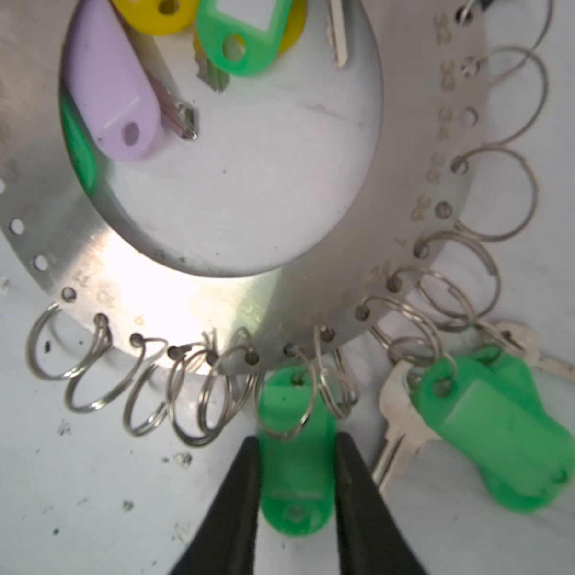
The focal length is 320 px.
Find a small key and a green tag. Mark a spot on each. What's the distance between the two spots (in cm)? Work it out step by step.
Small key: at (524, 336), depth ≈ 9.3 cm
Green tag: at (240, 28), depth ≈ 8.3 cm
Difference in the image plane ≈ 11.1 cm
Depth difference = 9.3 - 8.3 = 1.0 cm
Distance = √(difference in the image plane² + depth difference²) = √(11.1² + 1.0²) = 11.1 cm
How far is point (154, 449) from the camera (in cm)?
10.0
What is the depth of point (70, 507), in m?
0.102
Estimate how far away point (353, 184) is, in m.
0.093
